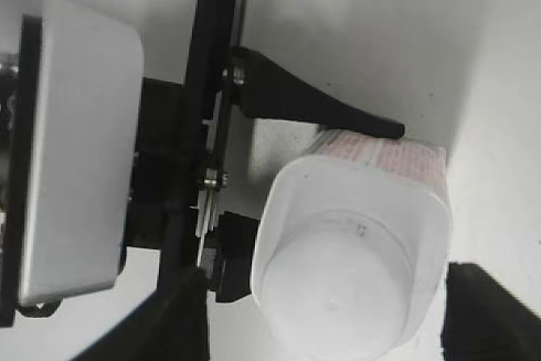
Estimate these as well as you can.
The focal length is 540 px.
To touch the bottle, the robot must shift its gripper 0.028 meters right, 0.010 meters up and 0.044 meters forward.
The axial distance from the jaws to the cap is 0.012 meters.
